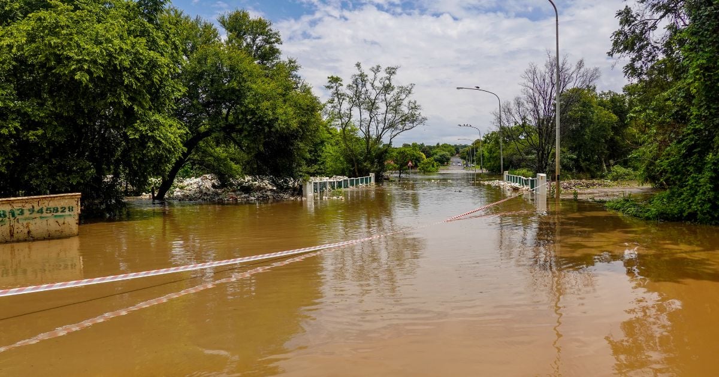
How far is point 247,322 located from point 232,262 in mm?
3590

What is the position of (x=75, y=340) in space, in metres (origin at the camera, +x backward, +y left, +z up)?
(-4.86, 3.16, -1.69)

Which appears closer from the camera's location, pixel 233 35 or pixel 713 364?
pixel 713 364

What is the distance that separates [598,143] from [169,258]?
43.9 meters

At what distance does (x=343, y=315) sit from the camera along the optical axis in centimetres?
552

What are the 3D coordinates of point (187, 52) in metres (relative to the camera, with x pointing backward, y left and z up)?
(-26.88, 10.57, 8.33)

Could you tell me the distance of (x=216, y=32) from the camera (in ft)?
101

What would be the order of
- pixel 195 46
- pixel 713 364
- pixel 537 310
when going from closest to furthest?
pixel 713 364
pixel 537 310
pixel 195 46

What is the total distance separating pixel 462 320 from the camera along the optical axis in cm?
524

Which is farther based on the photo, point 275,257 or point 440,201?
point 440,201

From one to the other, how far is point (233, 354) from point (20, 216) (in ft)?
35.9

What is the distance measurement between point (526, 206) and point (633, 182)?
72.3 ft

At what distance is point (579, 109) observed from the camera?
41.8 m

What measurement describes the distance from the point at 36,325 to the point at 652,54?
21.6m

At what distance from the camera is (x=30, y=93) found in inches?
614

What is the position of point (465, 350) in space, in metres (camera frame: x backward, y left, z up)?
(-4.41, -1.07, -1.63)

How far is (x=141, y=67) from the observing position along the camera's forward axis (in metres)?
16.3

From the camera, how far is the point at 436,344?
4570 millimetres

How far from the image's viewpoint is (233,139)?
26.8 m

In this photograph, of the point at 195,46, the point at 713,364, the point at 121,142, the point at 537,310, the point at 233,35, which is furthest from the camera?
the point at 233,35

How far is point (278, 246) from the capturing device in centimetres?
1055

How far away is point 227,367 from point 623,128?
174ft

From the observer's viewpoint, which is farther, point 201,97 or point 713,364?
point 201,97
